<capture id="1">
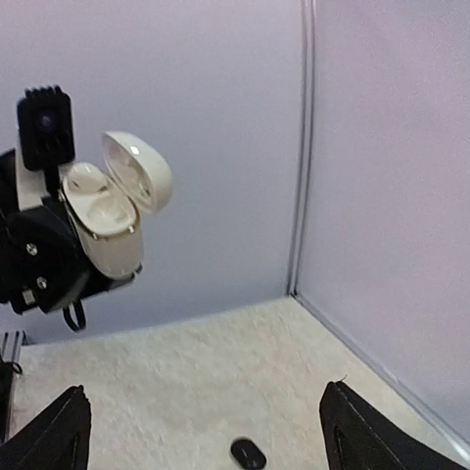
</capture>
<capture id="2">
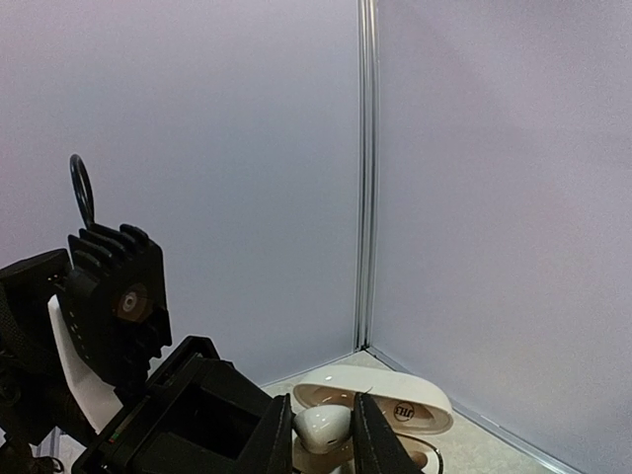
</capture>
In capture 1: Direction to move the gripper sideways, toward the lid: left.
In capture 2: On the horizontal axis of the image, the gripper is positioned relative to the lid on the left.
